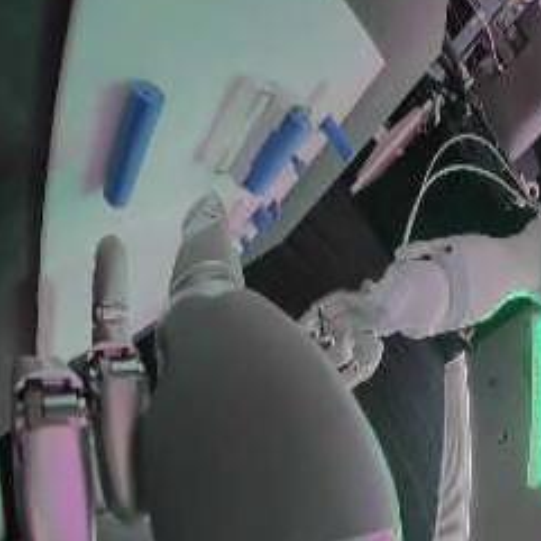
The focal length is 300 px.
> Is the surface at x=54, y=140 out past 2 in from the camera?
Yes.
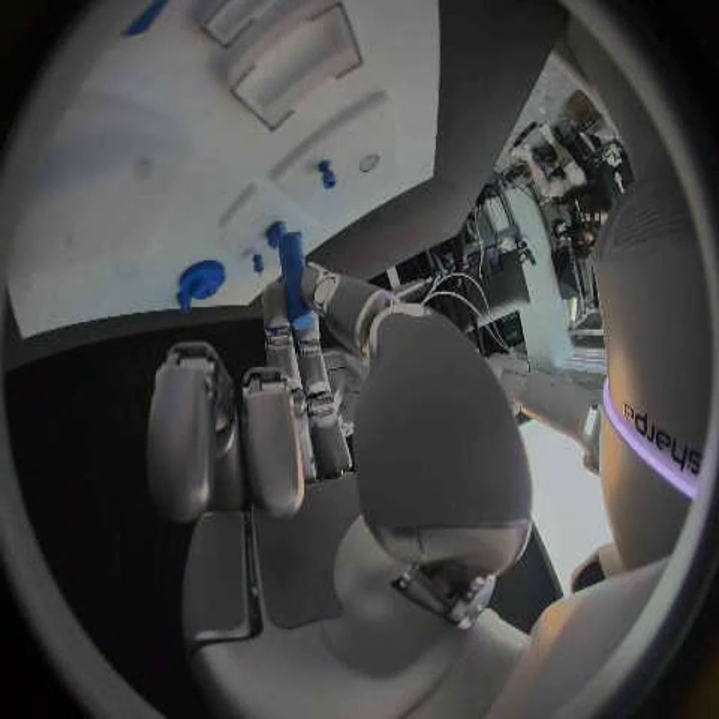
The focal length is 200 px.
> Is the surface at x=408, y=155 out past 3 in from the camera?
Yes.
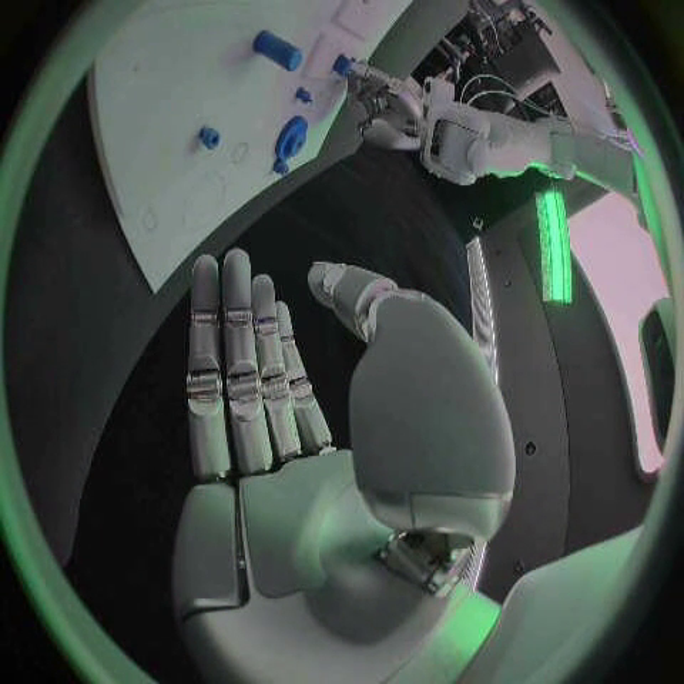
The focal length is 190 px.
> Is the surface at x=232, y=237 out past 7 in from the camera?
Yes.
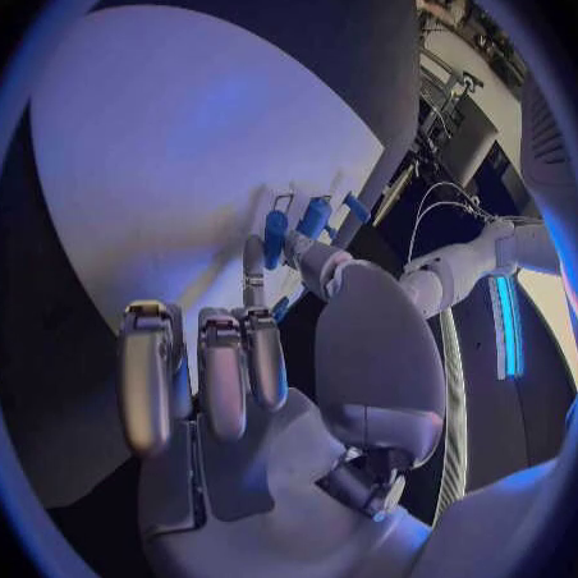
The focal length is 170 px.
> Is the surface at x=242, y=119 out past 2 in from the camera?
Yes.
